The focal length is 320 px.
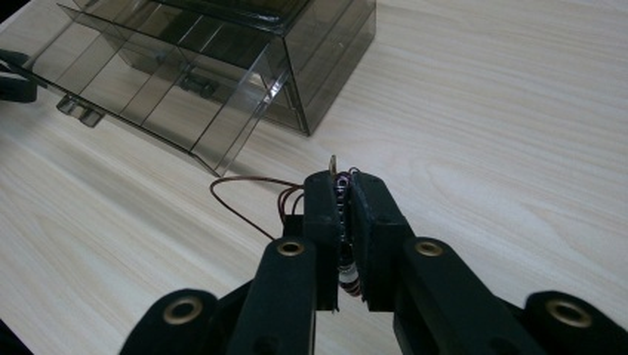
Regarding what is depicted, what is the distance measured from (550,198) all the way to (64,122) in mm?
445

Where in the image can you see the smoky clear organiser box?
(222, 67)

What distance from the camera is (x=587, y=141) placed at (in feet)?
0.785

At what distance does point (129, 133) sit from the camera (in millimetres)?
311

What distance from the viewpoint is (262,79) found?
198 millimetres

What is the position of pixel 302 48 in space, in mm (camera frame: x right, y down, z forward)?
(-7, -84, 209)

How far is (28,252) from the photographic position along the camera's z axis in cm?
26.7

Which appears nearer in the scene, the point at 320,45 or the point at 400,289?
the point at 400,289

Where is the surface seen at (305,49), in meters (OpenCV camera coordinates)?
(-0.005, -0.085, 0.213)

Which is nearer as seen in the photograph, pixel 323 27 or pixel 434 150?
pixel 323 27

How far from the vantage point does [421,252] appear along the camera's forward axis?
7.1 centimetres

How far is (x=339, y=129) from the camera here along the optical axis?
27.6 cm

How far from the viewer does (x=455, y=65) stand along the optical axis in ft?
0.947

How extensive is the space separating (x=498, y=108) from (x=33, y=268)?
1.316ft

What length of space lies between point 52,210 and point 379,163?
0.944 ft

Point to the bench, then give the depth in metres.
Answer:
(482, 111), 0.264 metres

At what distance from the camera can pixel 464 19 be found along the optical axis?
0.312m

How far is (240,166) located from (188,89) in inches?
4.32
